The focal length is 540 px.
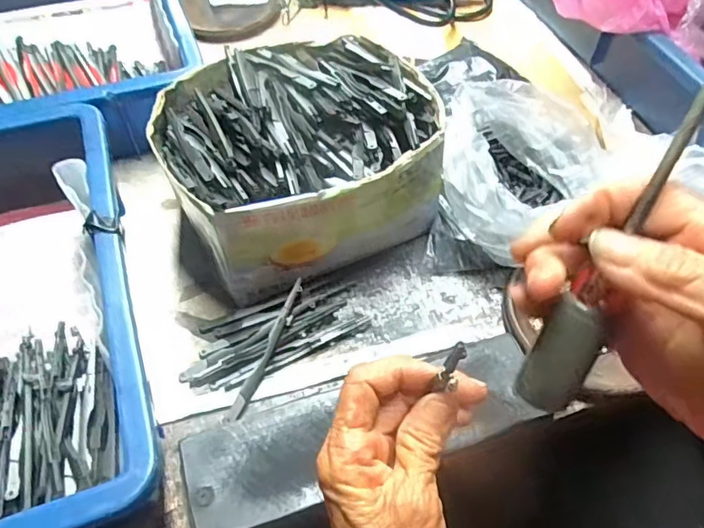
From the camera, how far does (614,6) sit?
17.21 inches

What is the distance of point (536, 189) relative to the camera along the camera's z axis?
419 mm

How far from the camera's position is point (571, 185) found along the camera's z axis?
15.58 inches

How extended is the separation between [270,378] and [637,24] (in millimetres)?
397

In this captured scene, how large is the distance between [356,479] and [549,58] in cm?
48.4

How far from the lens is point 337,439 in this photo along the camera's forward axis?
0.776ft

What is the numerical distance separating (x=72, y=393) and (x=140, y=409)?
0.083m

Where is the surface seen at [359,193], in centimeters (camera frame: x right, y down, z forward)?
(0.4, -4.2, 32.3)

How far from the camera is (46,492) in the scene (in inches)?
11.28

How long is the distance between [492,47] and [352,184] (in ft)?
1.206

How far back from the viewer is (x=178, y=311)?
374 mm

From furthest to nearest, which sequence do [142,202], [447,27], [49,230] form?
[447,27], [142,202], [49,230]

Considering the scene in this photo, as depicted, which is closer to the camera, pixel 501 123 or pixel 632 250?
pixel 632 250

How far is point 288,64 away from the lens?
0.379 m

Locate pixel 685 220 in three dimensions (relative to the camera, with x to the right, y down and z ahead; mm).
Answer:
(120, -16, 196)

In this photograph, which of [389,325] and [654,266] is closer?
[654,266]

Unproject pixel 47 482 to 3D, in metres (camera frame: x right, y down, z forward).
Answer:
(-0.161, 0.116, 0.289)

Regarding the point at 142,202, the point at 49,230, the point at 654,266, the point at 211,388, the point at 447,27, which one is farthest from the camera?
the point at 447,27

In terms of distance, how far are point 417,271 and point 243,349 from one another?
0.444 ft

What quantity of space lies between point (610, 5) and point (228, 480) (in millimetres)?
449

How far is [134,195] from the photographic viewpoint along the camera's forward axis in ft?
1.439

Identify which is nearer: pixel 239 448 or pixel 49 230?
pixel 239 448

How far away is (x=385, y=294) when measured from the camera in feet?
1.264
